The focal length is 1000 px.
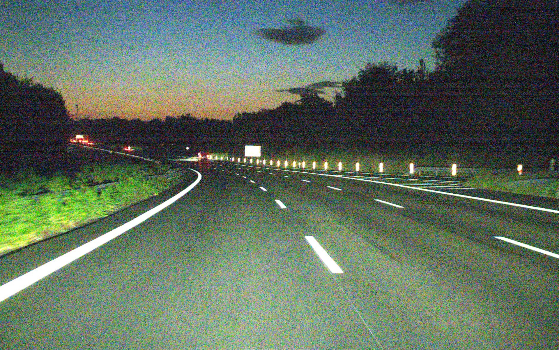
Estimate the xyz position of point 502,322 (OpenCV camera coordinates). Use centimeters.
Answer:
(213, 142, 943)

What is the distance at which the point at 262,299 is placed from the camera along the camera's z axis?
10.8 meters

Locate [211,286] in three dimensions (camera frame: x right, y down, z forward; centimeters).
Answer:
(-79, 135, 1185)

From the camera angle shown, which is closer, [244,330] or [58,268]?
[244,330]

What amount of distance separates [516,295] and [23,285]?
18.9 feet

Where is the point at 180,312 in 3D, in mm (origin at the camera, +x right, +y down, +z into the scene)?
(-965, 1396, 9929)

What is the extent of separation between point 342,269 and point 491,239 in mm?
6049

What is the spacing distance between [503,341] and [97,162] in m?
36.4

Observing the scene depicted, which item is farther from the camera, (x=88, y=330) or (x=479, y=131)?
(x=479, y=131)

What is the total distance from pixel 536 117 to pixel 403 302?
192 feet

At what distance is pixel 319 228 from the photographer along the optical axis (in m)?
21.8

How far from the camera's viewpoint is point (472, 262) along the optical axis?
15.0m

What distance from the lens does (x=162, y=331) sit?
8.75 metres

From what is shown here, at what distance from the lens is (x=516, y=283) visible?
40.9 ft

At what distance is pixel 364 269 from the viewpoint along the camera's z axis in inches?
548

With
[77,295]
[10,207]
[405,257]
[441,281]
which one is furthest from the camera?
[10,207]

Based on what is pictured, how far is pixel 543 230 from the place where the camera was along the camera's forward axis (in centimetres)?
2134

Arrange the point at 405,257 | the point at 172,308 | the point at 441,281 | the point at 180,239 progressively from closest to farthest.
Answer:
the point at 172,308 → the point at 441,281 → the point at 405,257 → the point at 180,239

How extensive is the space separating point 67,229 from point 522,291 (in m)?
12.5

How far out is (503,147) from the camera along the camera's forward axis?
71.0 meters

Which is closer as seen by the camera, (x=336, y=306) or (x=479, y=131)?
(x=336, y=306)

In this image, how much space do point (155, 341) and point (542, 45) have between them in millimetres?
70300

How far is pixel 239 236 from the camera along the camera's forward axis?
19514mm
